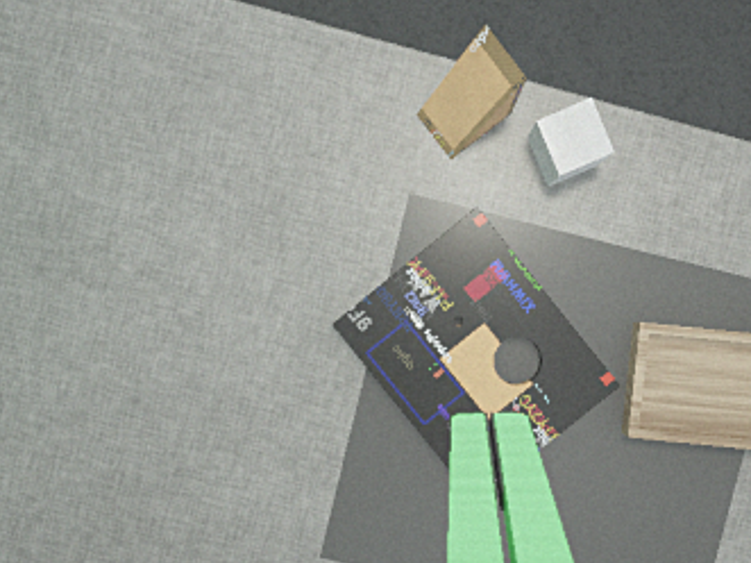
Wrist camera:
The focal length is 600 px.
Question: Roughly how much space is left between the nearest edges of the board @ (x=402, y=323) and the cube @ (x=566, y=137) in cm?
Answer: roughly 5.2 centimeters

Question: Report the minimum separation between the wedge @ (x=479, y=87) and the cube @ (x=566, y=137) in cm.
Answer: roughly 2.1 centimeters

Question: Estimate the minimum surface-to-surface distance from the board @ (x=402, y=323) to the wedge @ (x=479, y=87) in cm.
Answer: roughly 4.0 centimeters

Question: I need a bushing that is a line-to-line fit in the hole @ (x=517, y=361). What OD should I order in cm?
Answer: roughly 3.6 centimeters

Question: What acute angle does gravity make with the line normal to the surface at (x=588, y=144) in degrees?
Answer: roughly 0 deg

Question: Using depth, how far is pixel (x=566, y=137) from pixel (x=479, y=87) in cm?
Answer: roughly 6.7 centimeters

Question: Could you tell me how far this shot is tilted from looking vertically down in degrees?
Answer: roughly 5 deg

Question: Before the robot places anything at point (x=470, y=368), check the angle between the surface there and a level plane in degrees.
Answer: roughly 0 deg

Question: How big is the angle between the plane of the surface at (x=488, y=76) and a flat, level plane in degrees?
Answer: roughly 51 deg

